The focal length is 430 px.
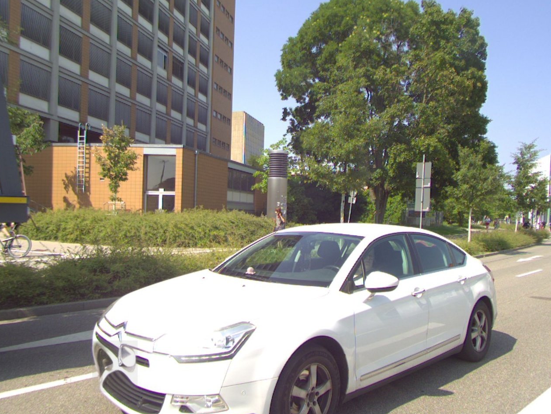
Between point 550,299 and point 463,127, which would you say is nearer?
point 550,299

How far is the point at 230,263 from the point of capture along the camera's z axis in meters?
4.34

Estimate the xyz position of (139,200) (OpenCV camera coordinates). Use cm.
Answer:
(-812, -37, 2524)

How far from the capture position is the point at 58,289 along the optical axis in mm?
6935

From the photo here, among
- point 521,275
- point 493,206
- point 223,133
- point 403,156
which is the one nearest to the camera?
point 521,275

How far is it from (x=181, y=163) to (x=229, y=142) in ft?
130

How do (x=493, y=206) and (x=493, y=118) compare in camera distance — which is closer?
(x=493, y=118)

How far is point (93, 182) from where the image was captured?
2578 cm

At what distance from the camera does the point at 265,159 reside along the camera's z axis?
24.6 metres

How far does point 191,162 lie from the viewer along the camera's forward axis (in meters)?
25.9

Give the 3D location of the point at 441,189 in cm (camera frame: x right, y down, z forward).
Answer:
(1549, -158, 4251)

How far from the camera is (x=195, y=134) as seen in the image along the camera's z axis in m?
53.3

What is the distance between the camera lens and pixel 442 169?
3534 cm

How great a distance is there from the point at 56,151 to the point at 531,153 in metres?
31.5

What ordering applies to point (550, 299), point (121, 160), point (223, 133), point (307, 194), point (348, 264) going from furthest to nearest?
point (223, 133)
point (307, 194)
point (121, 160)
point (550, 299)
point (348, 264)

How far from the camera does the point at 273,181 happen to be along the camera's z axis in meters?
20.3

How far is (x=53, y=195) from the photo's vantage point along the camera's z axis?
26.1 meters

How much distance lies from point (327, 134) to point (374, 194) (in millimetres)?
29784

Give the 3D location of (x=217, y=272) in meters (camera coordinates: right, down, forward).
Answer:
(-0.58, 0.63, 4.29)

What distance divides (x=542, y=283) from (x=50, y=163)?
26.0 m

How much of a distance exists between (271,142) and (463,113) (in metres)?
15.2

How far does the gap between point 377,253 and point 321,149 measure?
31.5ft

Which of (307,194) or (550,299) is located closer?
(550,299)
